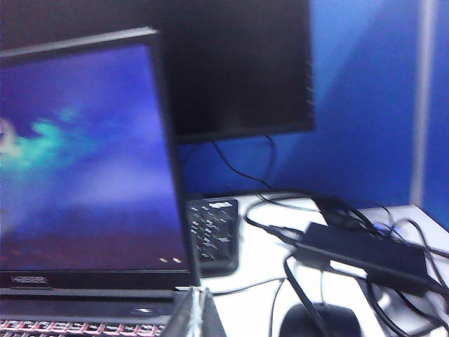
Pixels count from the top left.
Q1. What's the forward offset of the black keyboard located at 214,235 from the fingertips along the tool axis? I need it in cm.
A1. 24.0 cm

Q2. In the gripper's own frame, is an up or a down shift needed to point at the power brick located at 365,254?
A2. down

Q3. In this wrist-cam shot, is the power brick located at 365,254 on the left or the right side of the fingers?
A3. right

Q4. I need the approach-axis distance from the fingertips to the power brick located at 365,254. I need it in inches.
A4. 7.2 in

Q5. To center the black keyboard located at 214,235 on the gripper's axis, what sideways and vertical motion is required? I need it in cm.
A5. 1.4 cm left / 20.6 cm down

